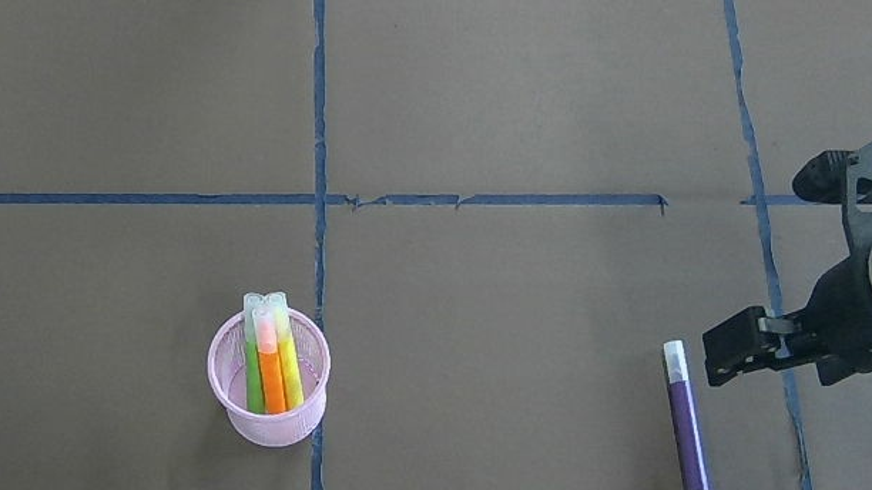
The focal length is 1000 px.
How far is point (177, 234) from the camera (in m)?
0.89
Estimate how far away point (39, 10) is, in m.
0.97
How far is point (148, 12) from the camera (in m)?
0.97
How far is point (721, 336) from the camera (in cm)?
68.0
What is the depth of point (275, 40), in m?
0.96
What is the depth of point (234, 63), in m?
0.94
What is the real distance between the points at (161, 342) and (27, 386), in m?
0.12
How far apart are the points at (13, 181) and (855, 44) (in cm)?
81.1
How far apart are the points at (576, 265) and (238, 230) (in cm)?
30.0
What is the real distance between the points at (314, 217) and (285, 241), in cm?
3.4
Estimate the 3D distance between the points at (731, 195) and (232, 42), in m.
0.49
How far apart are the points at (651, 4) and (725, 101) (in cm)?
12.4
